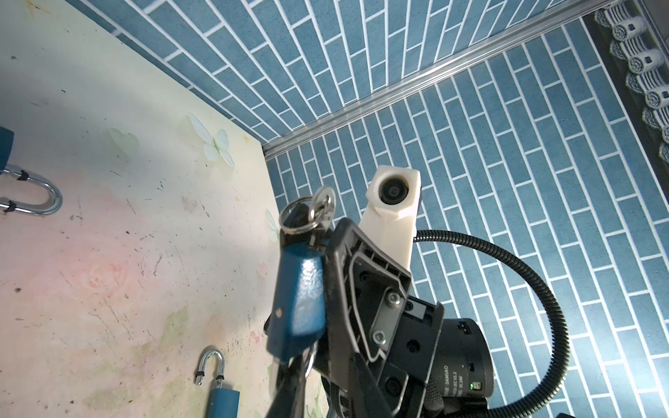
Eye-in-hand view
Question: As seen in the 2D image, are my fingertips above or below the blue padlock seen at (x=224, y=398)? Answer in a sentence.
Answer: The fingertips appear above the blue padlock seen at (x=224, y=398) in the 2D image.

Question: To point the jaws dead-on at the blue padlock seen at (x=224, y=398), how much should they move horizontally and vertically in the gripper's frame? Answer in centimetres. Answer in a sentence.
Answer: Move the gripper 12.7 centimeters to the left and 22.8 centimeters down.

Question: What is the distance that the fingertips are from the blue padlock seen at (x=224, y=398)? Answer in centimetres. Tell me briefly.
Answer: My estimate: 28.7 centimeters.

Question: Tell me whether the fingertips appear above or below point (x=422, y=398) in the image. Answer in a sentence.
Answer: The fingertips appear above point (x=422, y=398) in the image.

